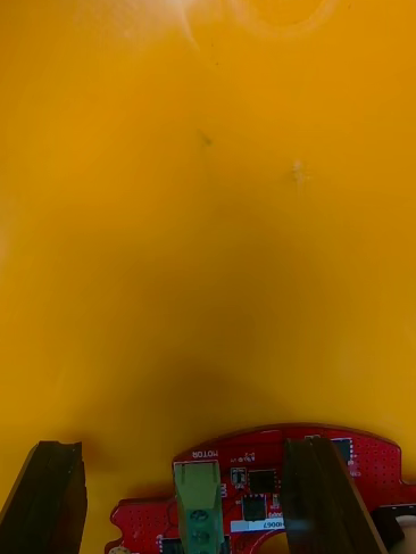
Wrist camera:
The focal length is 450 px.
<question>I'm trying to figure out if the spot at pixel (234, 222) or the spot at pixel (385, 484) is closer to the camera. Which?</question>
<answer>the spot at pixel (234, 222)</answer>
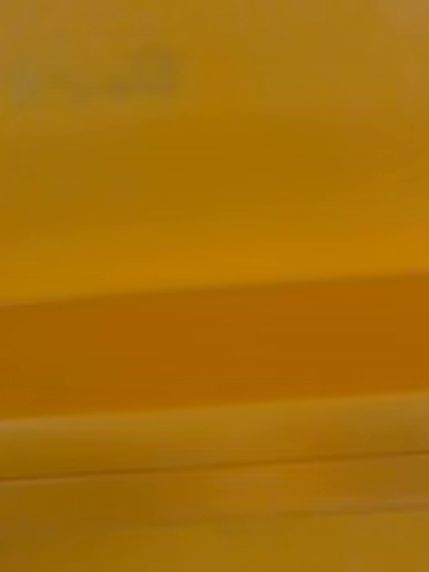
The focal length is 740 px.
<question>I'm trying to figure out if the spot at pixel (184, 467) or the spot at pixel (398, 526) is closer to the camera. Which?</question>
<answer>the spot at pixel (184, 467)</answer>
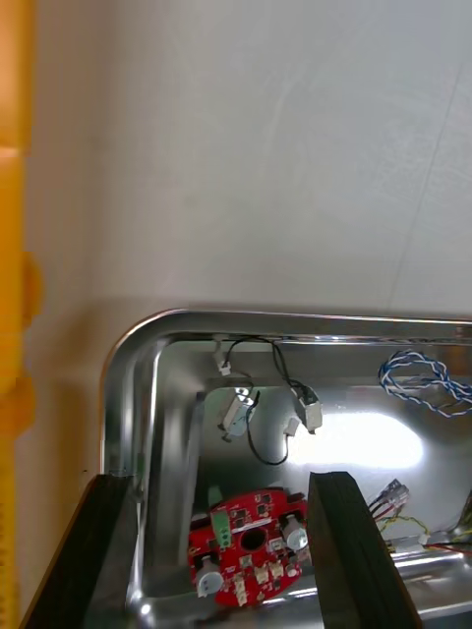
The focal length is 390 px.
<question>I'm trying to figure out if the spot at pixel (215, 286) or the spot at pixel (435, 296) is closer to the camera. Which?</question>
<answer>the spot at pixel (215, 286)</answer>
